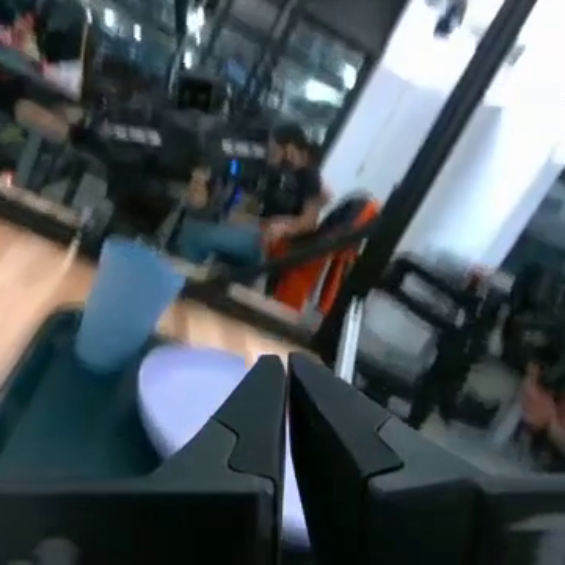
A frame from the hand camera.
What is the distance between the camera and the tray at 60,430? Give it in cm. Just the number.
38
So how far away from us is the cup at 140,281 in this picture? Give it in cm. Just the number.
45
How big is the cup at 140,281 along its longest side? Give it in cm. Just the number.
13
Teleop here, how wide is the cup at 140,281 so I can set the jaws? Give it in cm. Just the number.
7
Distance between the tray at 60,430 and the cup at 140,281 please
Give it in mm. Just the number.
139
